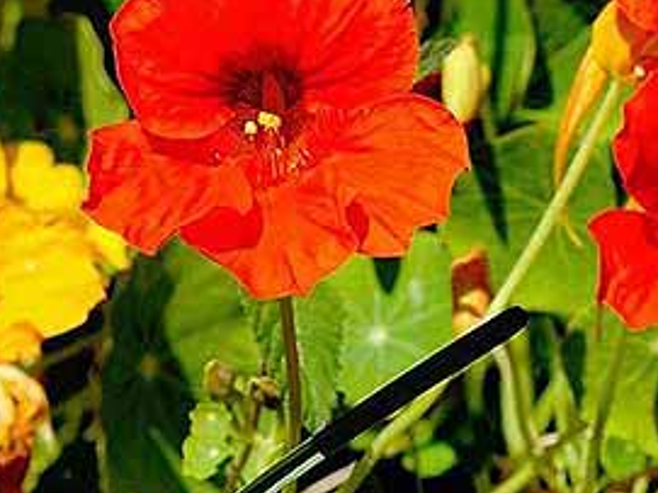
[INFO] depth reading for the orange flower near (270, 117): 43 centimeters
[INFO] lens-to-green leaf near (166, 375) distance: 50 centimeters
